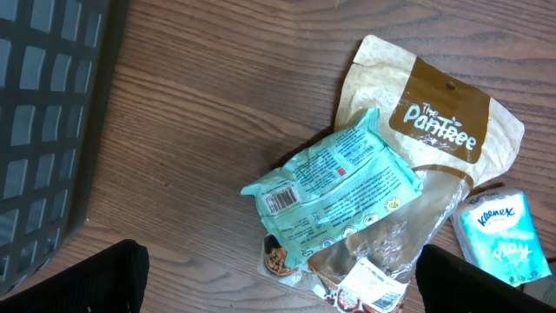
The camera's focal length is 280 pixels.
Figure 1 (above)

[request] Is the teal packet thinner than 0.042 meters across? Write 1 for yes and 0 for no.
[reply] 0
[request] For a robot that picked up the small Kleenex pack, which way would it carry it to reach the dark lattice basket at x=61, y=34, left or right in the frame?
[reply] Left
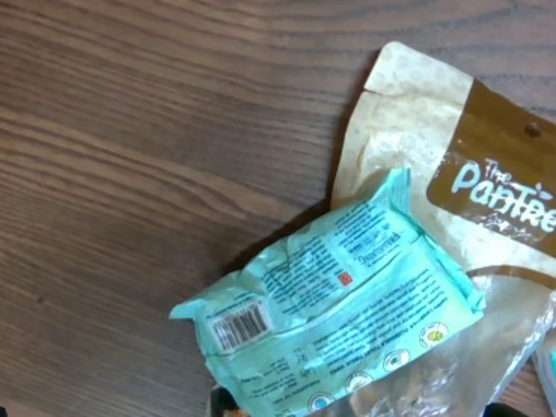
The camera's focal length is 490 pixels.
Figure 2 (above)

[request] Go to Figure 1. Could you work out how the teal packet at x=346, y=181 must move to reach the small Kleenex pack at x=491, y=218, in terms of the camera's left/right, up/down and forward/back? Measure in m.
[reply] Right: 0.117 meters, down: 0.029 meters and forward: 0.007 meters
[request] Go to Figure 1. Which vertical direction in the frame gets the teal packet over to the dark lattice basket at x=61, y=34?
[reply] Up
